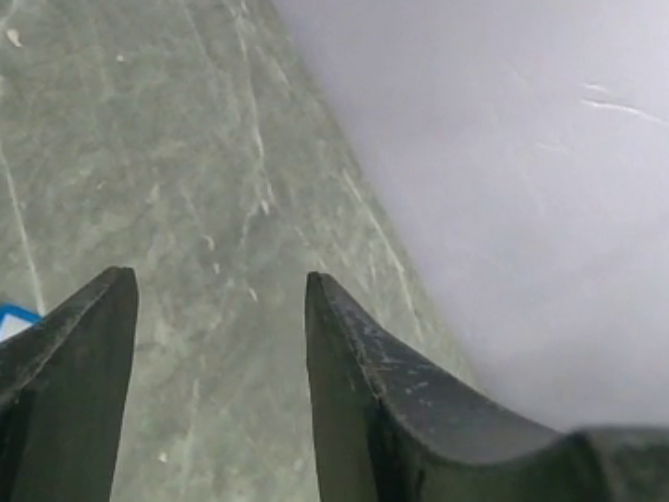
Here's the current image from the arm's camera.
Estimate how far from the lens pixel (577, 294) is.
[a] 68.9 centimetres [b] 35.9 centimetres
[a]
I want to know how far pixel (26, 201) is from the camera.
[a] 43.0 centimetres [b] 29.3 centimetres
[b]
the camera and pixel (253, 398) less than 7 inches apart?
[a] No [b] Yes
[a]
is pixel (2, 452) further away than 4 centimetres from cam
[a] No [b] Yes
[b]
